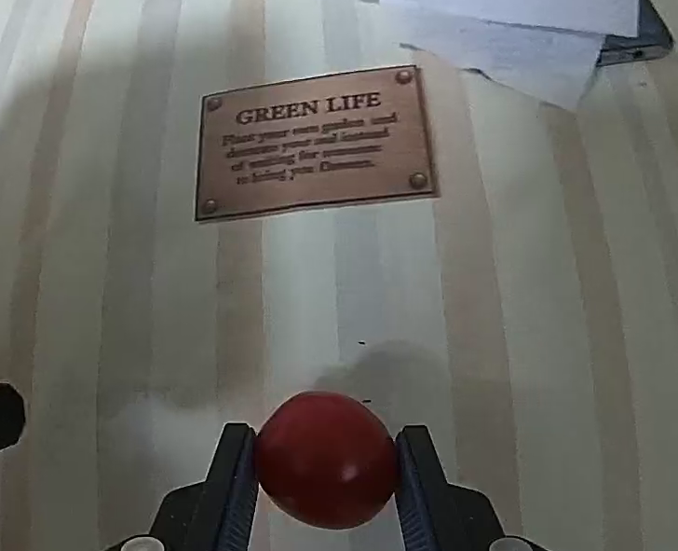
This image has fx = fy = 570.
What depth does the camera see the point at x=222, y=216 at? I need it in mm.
169 millimeters.

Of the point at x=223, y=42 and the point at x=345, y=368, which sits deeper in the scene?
The point at x=223, y=42 is deeper.

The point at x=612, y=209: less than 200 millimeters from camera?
Yes.

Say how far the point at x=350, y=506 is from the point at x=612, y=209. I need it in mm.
Just about 110 millimeters.

